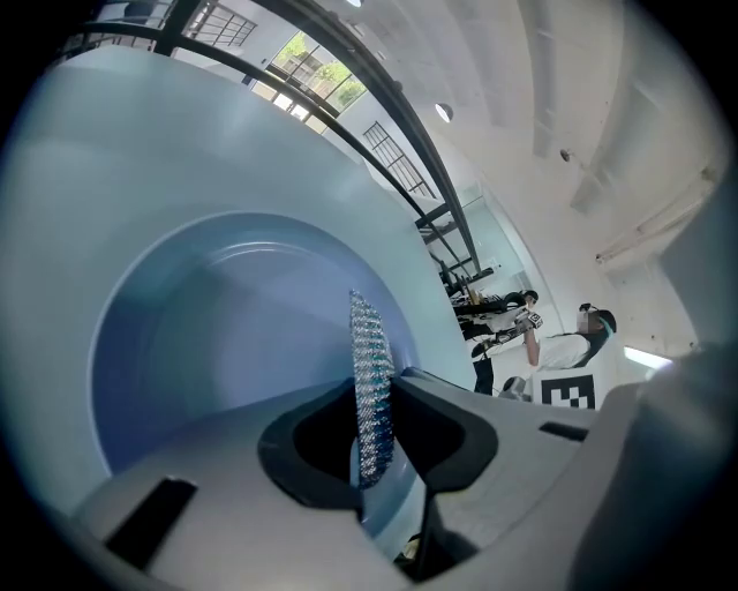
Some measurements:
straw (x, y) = Can't see any straw
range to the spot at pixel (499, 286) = 416.5 cm
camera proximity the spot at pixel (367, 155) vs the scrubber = The scrubber
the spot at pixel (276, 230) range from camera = 12.5 cm
